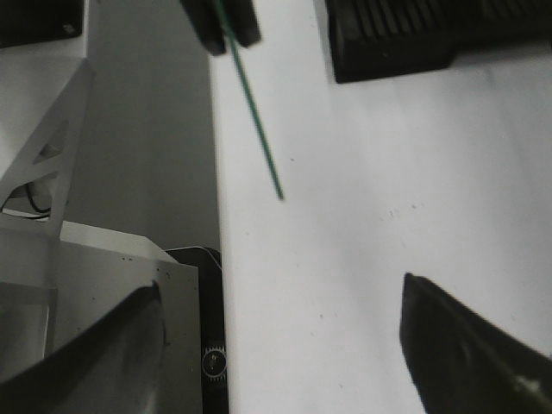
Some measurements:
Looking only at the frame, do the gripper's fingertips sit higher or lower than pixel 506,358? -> In the frame, the gripper's fingertips appear higher than pixel 506,358.
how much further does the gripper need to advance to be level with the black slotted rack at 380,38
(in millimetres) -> The black slotted rack at 380,38: 252 mm.
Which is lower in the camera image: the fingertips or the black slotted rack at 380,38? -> The fingertips are lower in the camera image.
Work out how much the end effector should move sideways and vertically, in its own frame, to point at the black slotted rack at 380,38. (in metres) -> Shift 0.077 m to the right and 0.070 m up.
